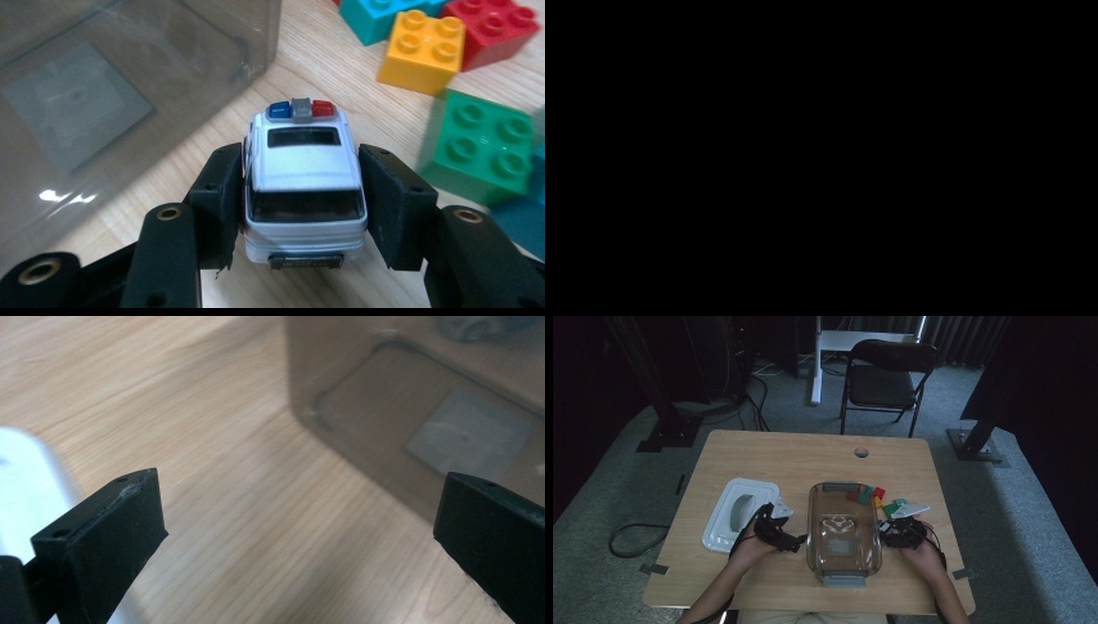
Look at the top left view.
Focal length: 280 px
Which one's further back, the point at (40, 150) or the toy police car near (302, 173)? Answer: the point at (40, 150)
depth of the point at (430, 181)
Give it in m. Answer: I'd say 0.117 m.
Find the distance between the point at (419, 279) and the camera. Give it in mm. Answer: Close to 105 mm.
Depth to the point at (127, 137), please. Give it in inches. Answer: 5.3 in or so.
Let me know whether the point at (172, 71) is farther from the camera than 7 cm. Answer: Yes.
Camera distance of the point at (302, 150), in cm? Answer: The point at (302, 150) sits about 8.5 cm away.
